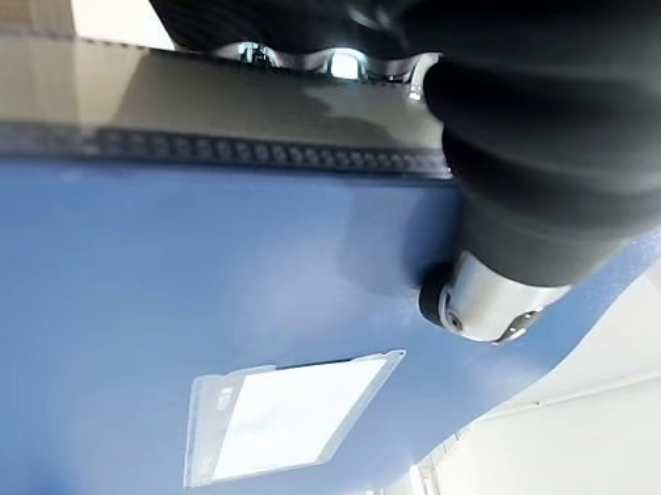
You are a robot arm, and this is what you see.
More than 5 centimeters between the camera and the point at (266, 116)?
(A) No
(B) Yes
B

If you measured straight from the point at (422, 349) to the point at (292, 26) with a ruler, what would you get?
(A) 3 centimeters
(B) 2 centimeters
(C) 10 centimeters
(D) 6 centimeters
C

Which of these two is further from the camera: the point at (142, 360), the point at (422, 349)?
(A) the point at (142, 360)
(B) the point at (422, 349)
B

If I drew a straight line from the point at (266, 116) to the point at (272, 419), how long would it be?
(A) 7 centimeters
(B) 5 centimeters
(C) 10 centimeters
C

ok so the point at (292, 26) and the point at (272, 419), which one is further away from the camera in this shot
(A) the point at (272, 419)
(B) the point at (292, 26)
A

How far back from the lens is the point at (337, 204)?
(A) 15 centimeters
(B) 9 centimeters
B

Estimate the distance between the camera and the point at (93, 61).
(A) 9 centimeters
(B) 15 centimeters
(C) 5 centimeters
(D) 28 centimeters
A

